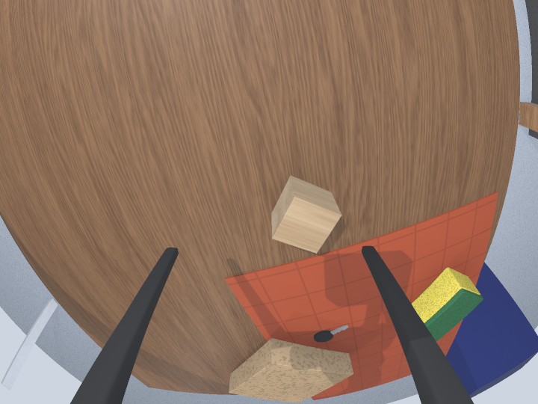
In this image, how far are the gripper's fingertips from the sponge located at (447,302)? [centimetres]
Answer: Around 20.9 centimetres
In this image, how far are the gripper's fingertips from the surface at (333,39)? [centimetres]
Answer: Around 13.6 centimetres
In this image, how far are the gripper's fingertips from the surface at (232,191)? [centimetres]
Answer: Around 6.3 centimetres
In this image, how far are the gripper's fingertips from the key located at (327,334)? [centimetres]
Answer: Around 19.6 centimetres
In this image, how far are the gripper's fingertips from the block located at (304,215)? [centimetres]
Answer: Around 3.2 centimetres
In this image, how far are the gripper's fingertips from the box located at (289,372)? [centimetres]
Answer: Around 21.4 centimetres
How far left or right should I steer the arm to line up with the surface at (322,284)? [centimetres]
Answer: 5.0 centimetres to the right
